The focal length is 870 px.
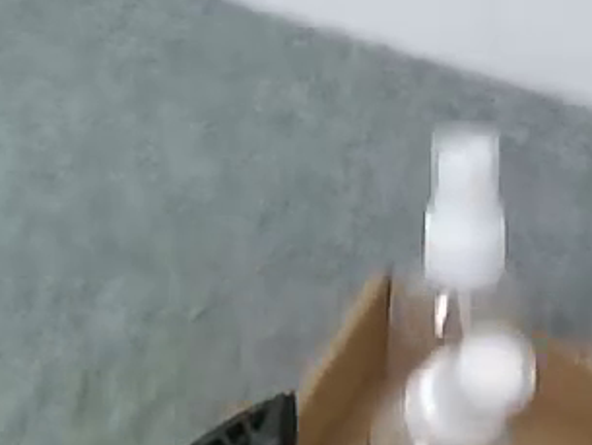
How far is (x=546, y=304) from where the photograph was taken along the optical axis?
1.218 feet

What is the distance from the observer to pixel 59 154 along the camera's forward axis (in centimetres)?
43.9

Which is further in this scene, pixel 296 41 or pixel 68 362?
pixel 296 41

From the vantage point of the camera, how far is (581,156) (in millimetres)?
423

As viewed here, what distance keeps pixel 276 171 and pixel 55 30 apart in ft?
0.528

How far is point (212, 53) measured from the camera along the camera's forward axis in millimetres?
481

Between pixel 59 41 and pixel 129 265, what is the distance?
0.524ft

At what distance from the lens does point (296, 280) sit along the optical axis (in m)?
0.385

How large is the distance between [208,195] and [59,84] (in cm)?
11.1

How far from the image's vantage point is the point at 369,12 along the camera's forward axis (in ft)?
1.536

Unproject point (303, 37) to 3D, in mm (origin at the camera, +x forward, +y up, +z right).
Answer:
(487, 101, 5)

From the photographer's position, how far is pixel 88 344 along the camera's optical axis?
0.371 metres

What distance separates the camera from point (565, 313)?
0.368 meters

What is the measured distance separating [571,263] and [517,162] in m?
0.063

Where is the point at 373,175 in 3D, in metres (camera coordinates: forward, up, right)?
(0.422, 0.023, 0.037)

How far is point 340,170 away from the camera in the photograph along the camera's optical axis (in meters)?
0.425

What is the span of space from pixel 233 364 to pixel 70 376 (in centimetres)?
6.4

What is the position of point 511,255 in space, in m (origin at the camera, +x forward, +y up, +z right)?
(0.388, -0.015, 0.097)

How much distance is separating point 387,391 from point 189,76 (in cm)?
21.0
